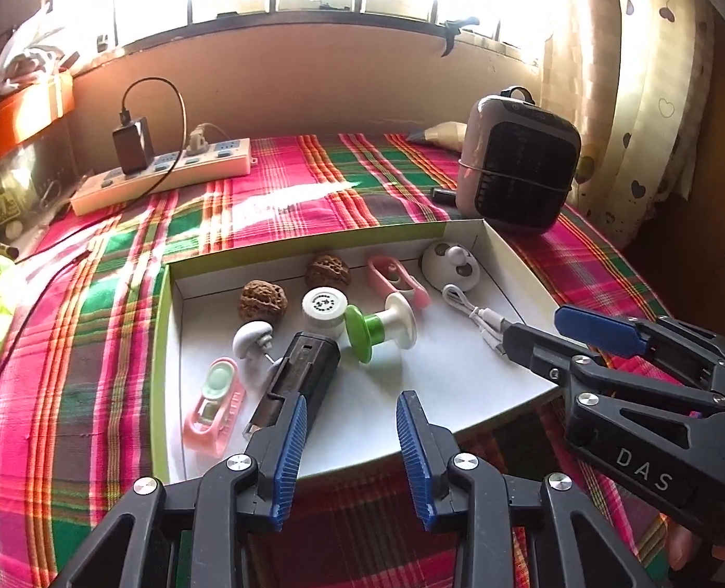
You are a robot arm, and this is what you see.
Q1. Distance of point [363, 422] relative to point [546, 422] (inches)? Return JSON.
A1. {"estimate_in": 4.5}

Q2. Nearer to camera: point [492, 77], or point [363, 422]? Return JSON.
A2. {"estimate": "point [363, 422]"}

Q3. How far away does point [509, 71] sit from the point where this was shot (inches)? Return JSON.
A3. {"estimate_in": 19.2}

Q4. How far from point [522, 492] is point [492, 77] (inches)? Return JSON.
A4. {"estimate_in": 26.9}

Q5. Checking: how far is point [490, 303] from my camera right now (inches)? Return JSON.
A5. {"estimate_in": 9.0}

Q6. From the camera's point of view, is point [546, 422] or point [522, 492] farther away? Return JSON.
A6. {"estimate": "point [546, 422]"}

